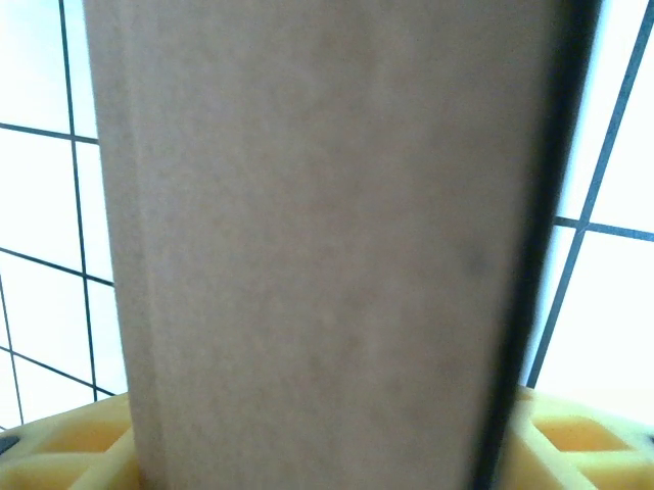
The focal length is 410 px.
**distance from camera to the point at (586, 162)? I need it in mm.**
Roughly 165 millimeters.

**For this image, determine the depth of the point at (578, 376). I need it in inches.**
I'd estimate 7.4 inches.

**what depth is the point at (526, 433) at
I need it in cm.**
Close to 6.5 centimeters.

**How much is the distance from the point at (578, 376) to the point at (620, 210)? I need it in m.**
Approximately 0.079 meters.

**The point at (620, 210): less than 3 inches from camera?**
Nope

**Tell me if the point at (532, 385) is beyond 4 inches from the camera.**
Yep

